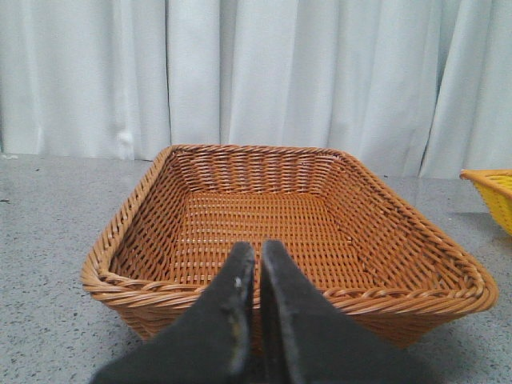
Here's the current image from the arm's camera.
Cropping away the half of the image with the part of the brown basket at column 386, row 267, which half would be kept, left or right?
left

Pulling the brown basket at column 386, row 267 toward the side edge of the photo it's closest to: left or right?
right

